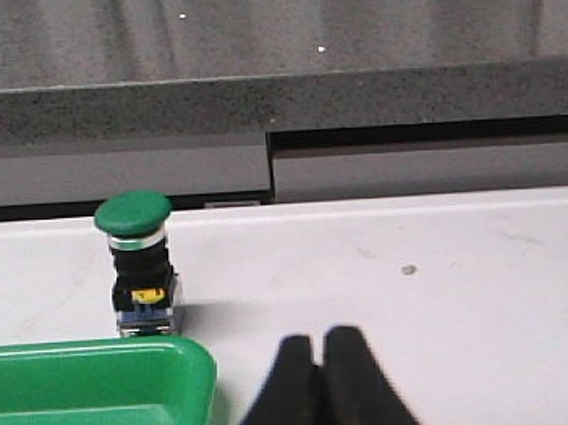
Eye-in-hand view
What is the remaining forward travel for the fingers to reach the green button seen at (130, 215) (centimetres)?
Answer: 26.6
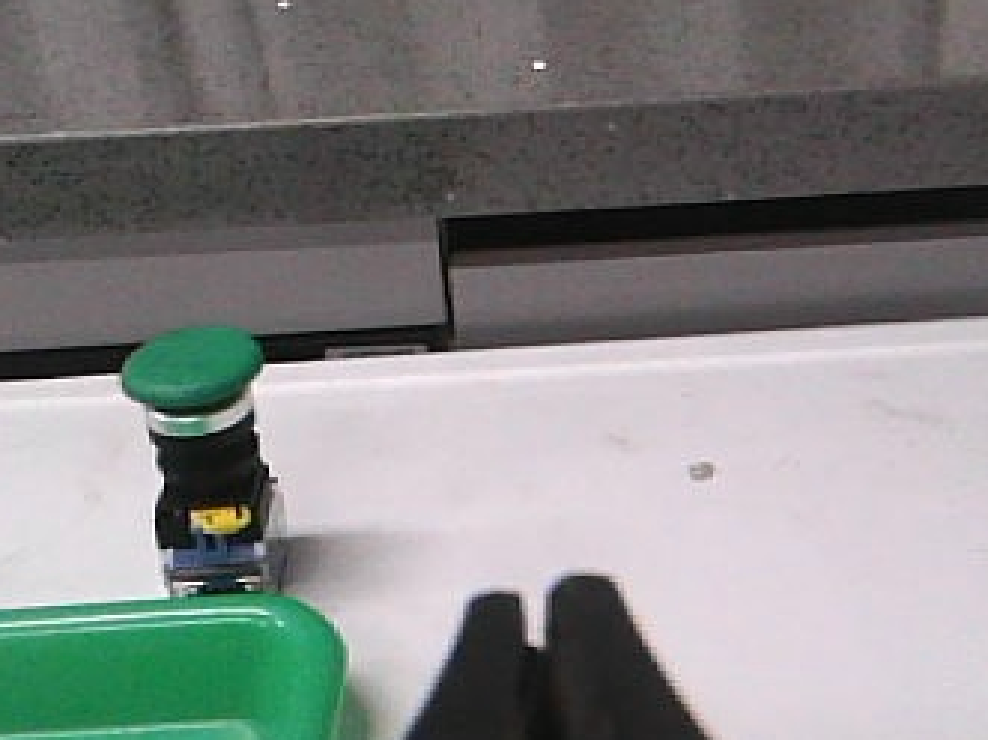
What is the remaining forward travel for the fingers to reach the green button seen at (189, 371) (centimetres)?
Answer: 26.7
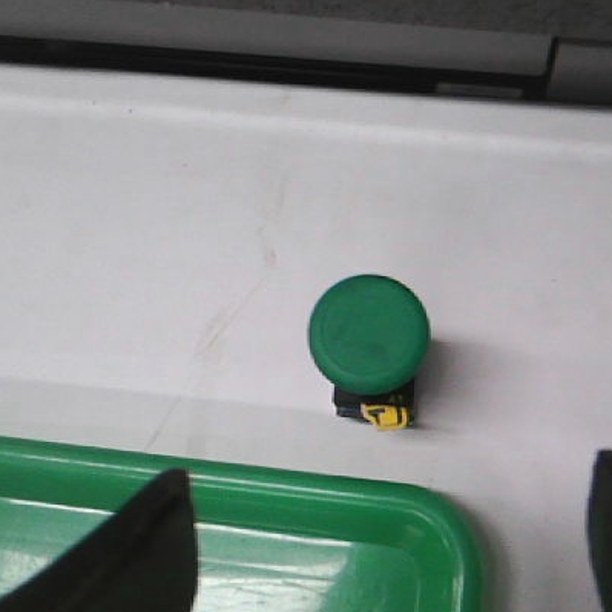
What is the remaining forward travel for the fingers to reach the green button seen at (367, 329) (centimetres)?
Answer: 11.8
